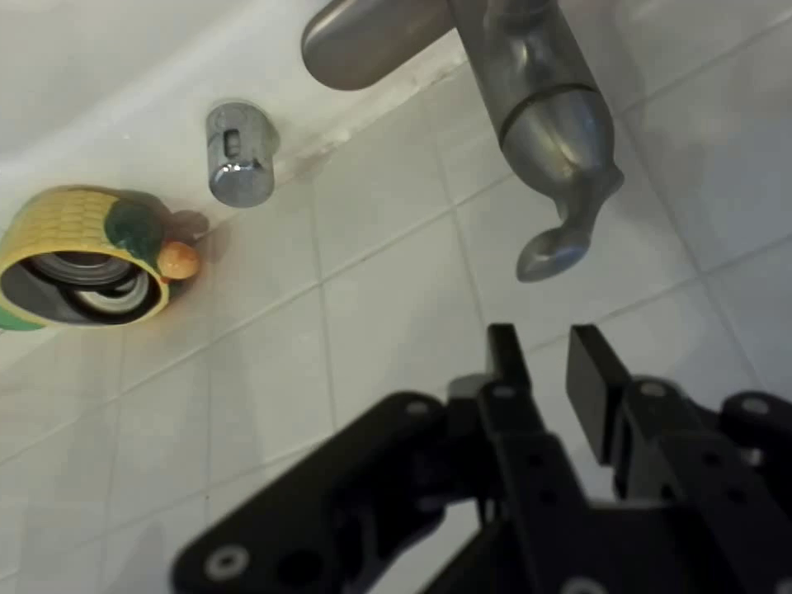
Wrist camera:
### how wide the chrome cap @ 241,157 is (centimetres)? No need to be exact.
5 cm

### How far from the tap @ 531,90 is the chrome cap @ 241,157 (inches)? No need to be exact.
9 in

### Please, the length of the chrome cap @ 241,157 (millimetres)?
77 mm

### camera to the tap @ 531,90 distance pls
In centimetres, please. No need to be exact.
27 cm

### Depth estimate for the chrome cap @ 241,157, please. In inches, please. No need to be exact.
16 in

